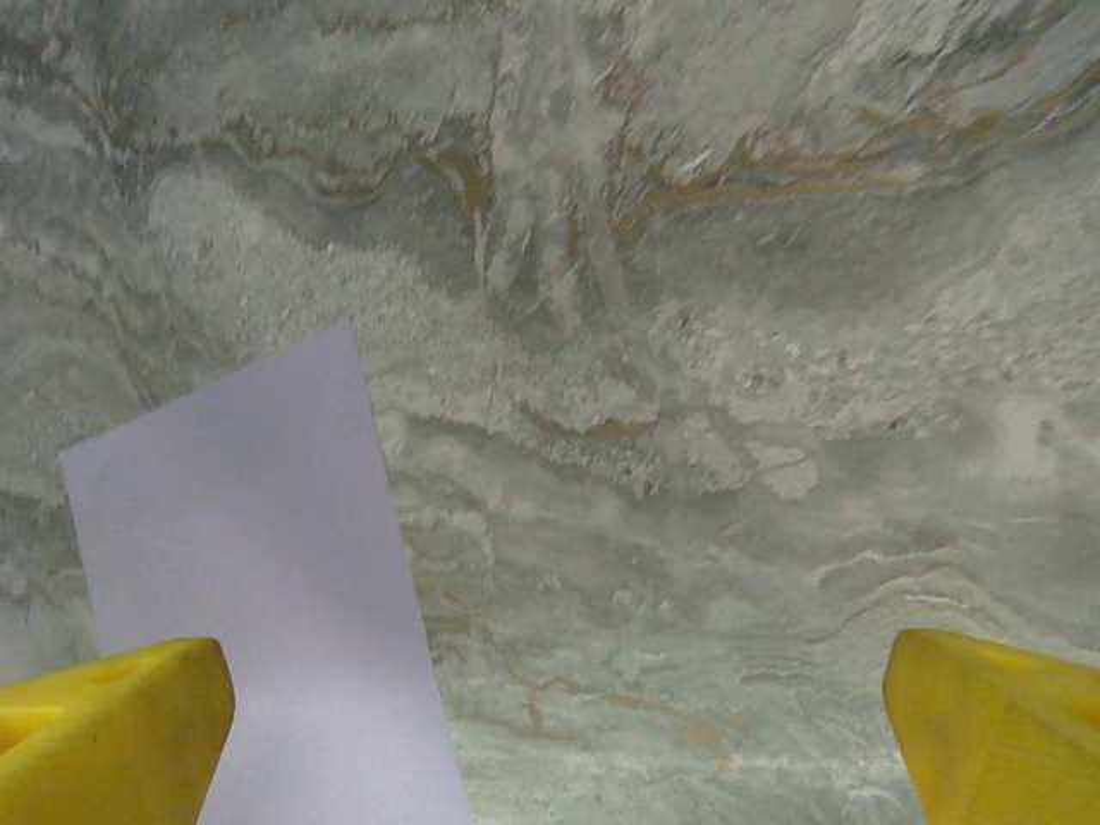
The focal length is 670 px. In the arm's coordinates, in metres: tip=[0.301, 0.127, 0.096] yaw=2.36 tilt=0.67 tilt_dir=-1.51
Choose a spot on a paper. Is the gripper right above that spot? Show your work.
Paper: pixel (234, 514)
Going straight down, the gripper lands at: (727, 550)
Offset right in the image: about -0.187 m
Offset up in the image: about -0.004 m
Image right, in the arm's axes = (cos(yaw), sin(yaw)) = (cos(2.36), sin(2.36)) = (-0.710, 0.704)
Image up, in the arm's axes = (-sin(yaw), cos(yaw)) = (-0.704, -0.710)
Move = offset right * image right + offset up * image up = -0.187 * (-0.710, 0.704) + (-0.004) * (-0.704, -0.710) = (0.136, -0.129) m
Target = tip + move = (0.301, 0.127) + (0.136, -0.129) = (0.437, -0.002) m
Distance to move = sqrt(0.136^2 + (-0.129)^2) = 0.187 m
Lined up (within 0.02 m)? 0.187 >= 0.02, so no
